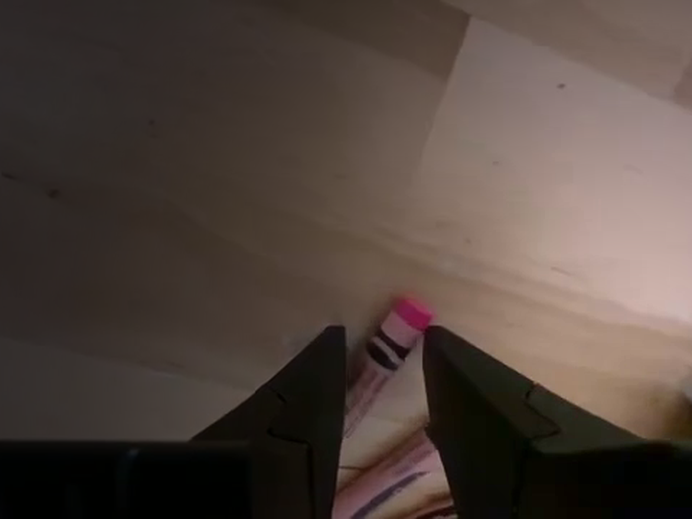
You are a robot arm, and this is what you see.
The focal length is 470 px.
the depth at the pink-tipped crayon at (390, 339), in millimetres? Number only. 108
